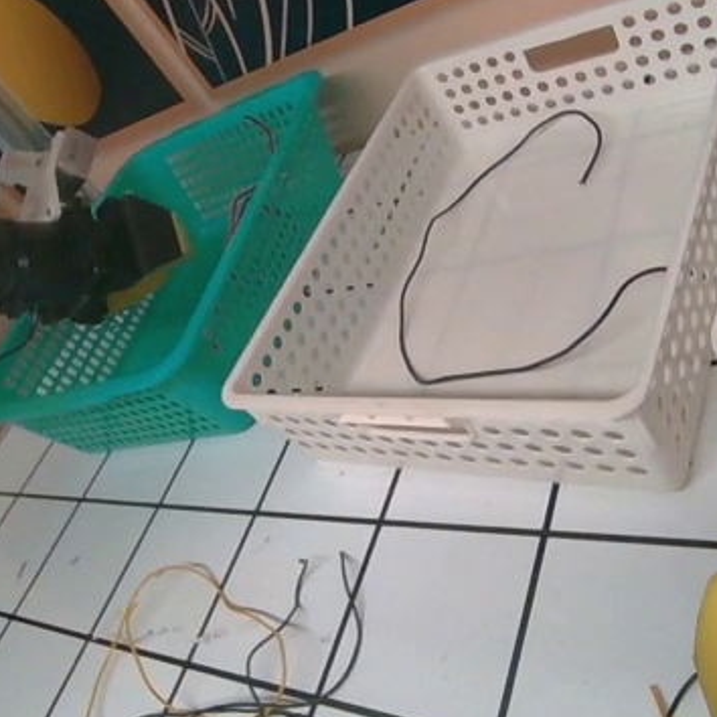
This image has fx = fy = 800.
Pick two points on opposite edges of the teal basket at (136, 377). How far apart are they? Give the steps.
Actual span ≈ 34.6 cm
Edge pixels: (81, 448), (317, 102)
Span in pixels = √((317 − 81)² + (448 − 102)²) = 419 px
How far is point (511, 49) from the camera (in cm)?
58.6
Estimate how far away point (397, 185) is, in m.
0.608
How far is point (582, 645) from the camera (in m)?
0.344
